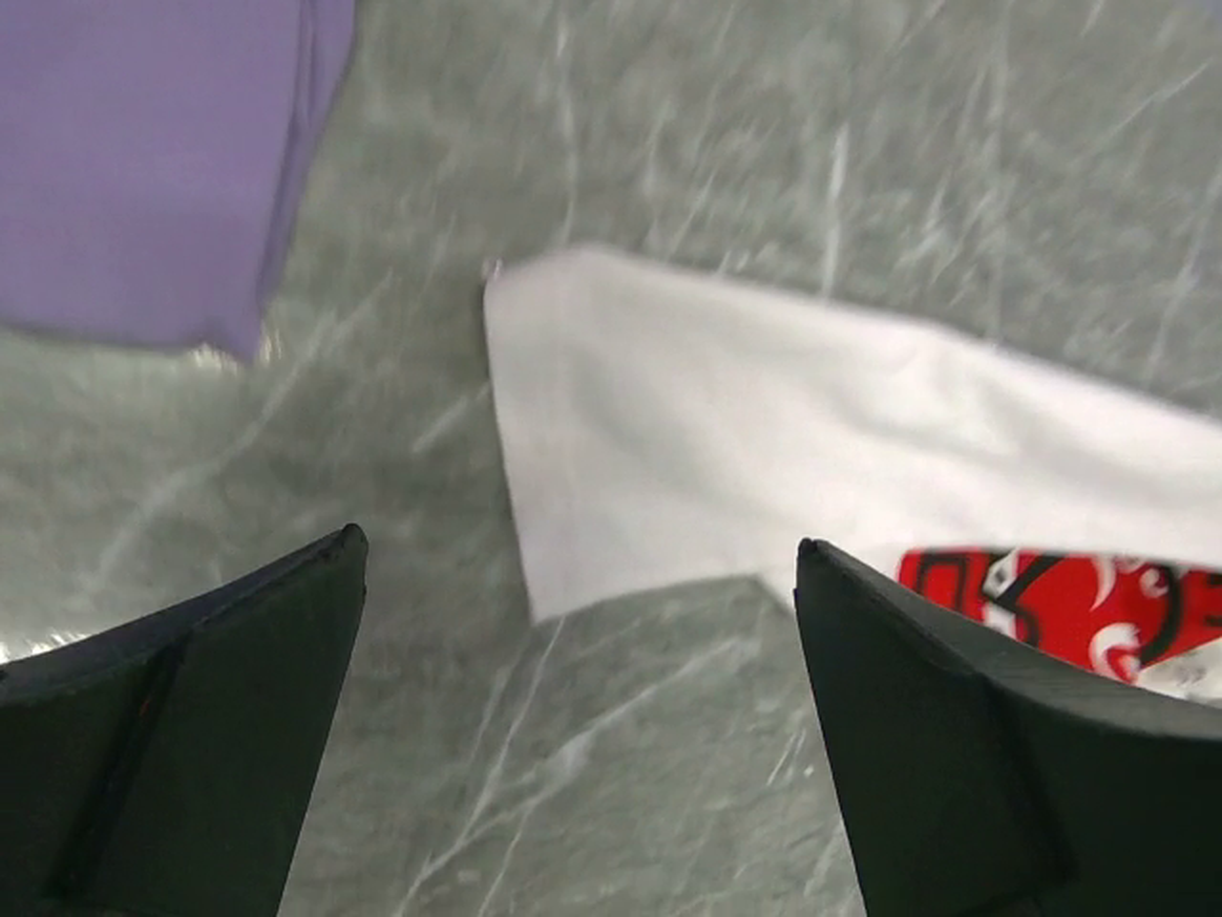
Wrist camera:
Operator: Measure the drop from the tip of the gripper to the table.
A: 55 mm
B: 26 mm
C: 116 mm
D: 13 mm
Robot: C
